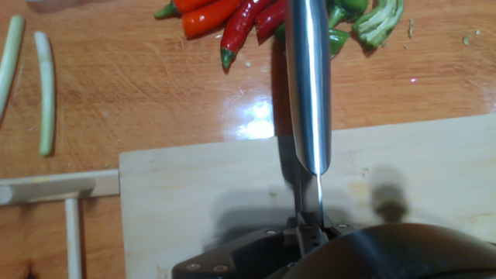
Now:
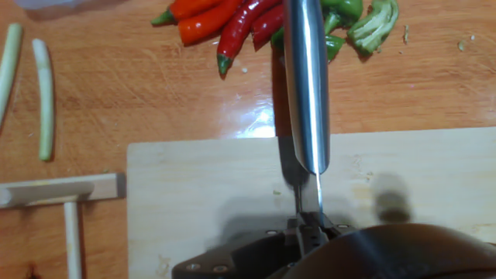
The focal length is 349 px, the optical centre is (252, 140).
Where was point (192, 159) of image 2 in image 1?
[195, 153]
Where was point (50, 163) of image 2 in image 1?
[51, 158]
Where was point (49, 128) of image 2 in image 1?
[50, 122]
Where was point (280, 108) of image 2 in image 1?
[282, 103]
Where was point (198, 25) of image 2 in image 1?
[201, 18]
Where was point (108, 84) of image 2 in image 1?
[109, 78]
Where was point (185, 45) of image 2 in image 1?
[188, 38]
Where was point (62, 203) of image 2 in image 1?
[63, 200]
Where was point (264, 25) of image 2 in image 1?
[269, 18]
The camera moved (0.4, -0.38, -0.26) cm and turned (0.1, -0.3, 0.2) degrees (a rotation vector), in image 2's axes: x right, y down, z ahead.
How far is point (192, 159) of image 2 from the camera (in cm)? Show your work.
Same point in image 1: (195, 153)
Lens distortion: small
Corrected for the turn = (195, 153) rotated by (-0.1, 0.3, -0.2) degrees = (197, 154)
Parallax in x = 197 - 192 = 5 px, too small to triangulate
Depth ≈ 27.0 cm
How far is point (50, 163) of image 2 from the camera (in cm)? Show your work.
Same point in image 1: (51, 158)
Lens distortion: small
Corrected for the turn = (51, 158) rotated by (-0.1, 0.3, -0.2) degrees = (53, 159)
Parallax in y = 159 - 163 = -4 px, too small to triangulate
Depth ≈ 28.5 cm
